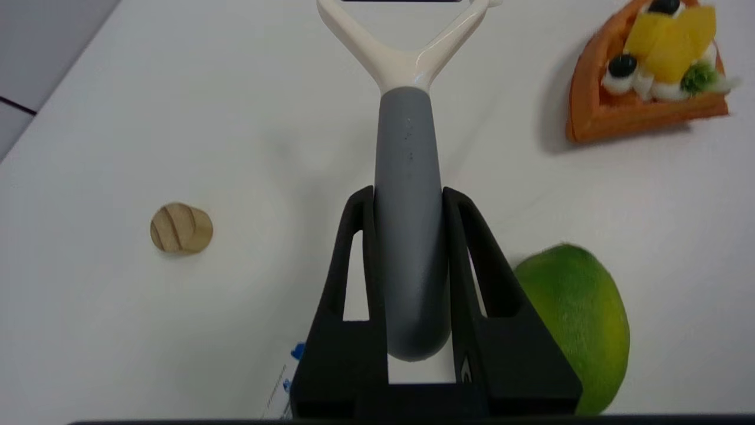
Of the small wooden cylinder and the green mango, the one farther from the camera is the small wooden cylinder.
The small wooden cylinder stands 0.022 meters high.
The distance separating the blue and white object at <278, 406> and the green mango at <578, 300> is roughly 0.172 meters.
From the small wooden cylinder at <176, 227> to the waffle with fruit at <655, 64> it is 0.288 meters.
